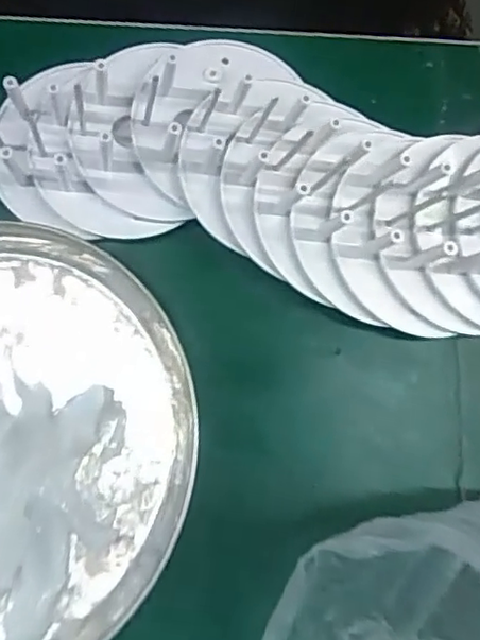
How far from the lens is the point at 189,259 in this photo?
21.9 cm

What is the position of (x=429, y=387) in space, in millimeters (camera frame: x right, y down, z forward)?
(58, 19, 210)

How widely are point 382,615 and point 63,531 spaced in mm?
90

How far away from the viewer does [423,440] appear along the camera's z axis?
208 millimetres

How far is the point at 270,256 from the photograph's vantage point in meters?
0.20

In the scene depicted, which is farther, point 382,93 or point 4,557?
point 382,93

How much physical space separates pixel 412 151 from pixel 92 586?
158 mm

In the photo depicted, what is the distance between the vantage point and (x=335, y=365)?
21.4cm

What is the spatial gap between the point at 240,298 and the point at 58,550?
88mm

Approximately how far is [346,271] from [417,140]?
0.05 meters

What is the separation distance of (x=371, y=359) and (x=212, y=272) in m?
0.06

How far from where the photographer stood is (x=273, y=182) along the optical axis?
0.20 meters

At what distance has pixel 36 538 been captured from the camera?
20.2 cm

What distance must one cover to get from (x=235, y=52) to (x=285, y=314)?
0.09 metres

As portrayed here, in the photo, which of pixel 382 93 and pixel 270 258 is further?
pixel 382 93

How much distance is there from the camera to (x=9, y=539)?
20.2 cm

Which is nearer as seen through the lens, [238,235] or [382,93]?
[238,235]

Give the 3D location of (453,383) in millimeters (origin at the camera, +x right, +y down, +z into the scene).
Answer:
(66, 18, 210)

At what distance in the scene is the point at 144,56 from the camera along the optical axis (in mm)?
215

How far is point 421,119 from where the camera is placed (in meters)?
0.22

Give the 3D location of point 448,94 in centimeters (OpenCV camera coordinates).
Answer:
(7.4, -8.0, 22.5)
